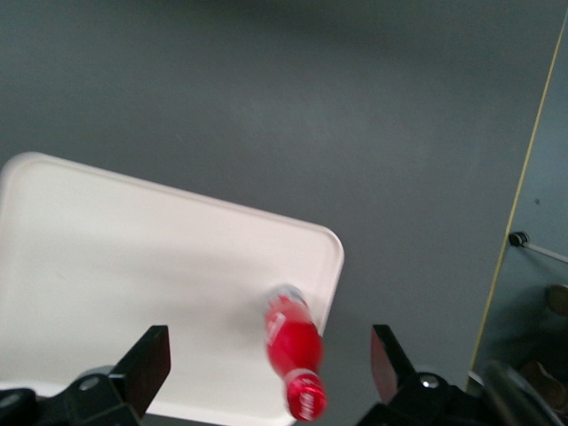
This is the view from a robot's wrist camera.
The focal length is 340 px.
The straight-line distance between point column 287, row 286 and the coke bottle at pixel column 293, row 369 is 15cm.
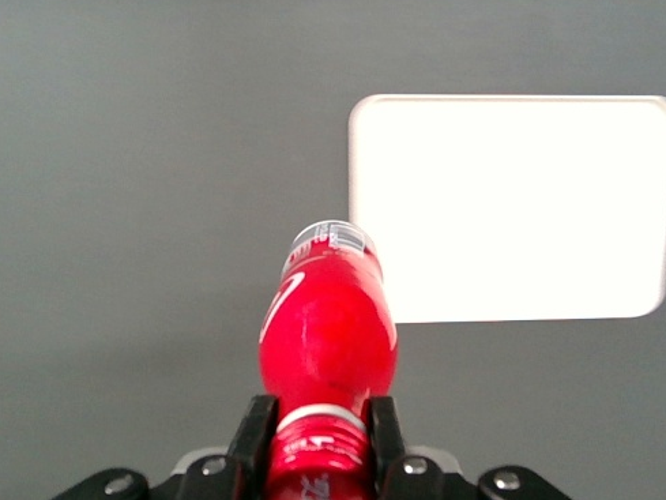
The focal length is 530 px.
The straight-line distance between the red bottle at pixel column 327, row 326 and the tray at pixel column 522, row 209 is 51cm.
